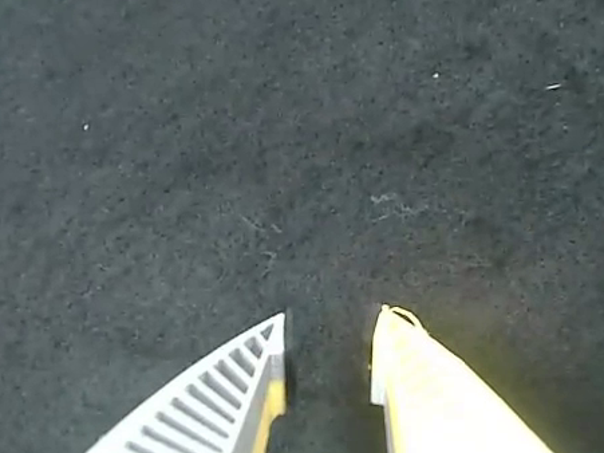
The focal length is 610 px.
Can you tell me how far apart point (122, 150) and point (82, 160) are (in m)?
0.01

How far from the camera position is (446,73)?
0.15 m

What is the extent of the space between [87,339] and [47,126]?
0.06m

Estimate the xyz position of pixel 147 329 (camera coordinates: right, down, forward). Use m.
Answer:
(-0.039, 0.026, 0.155)

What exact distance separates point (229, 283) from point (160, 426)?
0.187 ft

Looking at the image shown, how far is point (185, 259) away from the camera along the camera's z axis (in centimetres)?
15.5

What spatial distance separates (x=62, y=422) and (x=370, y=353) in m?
0.08

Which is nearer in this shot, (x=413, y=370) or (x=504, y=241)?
(x=413, y=370)

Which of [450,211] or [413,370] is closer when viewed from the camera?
[413,370]

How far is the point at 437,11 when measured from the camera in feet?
0.50

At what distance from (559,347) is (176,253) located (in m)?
0.09

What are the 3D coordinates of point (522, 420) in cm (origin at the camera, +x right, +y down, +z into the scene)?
(4.9, 4.3, 13.4)

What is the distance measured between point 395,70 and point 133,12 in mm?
72

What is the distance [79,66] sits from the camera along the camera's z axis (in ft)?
0.55

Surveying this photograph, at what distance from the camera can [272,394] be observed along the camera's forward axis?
0.12 m

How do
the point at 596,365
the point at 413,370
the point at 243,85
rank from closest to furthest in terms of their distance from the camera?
the point at 413,370, the point at 596,365, the point at 243,85

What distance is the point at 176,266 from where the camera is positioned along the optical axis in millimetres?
155

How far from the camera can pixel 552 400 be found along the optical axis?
0.13 metres

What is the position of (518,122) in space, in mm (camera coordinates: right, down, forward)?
(52, -25, 145)

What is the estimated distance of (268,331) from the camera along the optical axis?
0.13 m

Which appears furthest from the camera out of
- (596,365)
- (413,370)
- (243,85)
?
(243,85)

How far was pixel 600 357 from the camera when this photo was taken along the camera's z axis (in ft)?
0.44

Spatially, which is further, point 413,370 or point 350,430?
point 350,430
